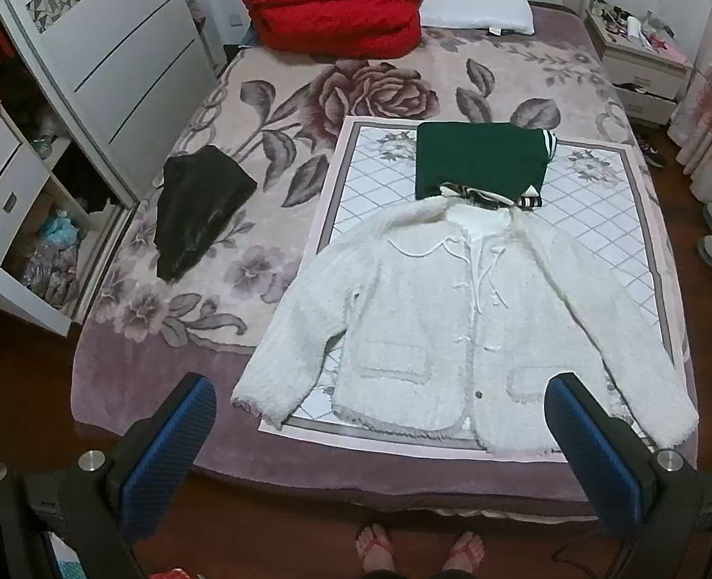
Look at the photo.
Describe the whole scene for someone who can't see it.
A bedroom is seen from above the foot of a bed with a floral cover, where a white fuzzy jacket is laid out flat near a folded green item and a dark garment. Red bedding and a white pillow are at the far end, with storage furniture on both sides. Two gripper fingers with blue pads show at the bottom, and a person's feet in pink sandals are on the floor between them.
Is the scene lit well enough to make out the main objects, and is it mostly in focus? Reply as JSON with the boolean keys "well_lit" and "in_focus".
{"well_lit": true, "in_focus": true}
Depth of the white fuzzy jacket at [461, 332] from the viewer? In centimeters, please.
72.2 centimetres.
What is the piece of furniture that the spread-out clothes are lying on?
The clothes are lying on a bed.
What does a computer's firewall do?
It filters network traffic to block unwanted connections.
Tell me how far into the scene point [561, 552] sits, measured from the camera. In centimeters, please.
83.7 centimetres.
Along the viewing direction, how far away is the point at [477, 160]? In centimeters, please.
85.5 centimetres.
What's the range from the camera to the black garment at [198, 209]? In centimeters, please.
88.0 centimetres.
